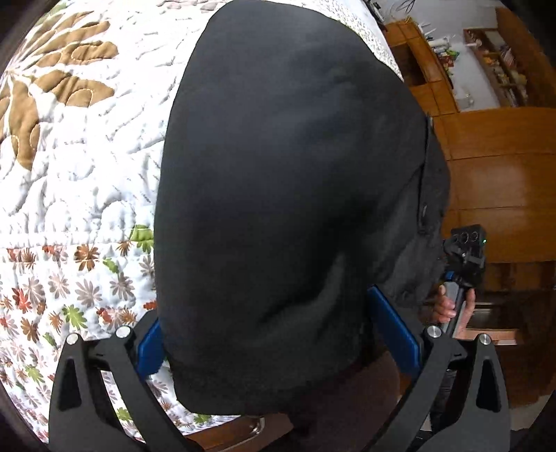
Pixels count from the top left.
Q1. distance camera the surface at (288, 295)
I need it in inches. A rough figure will do. Format: JSON
A1. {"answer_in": 3}

Q2. camera distance: the surface at (459, 180) less than the surface at (99, 181)? Format: JSON
A2. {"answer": false}

Q3. Depth reading at the surface at (330, 345)? I need it in inches. A rough figure will do. Format: JSON
A3. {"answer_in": 4}

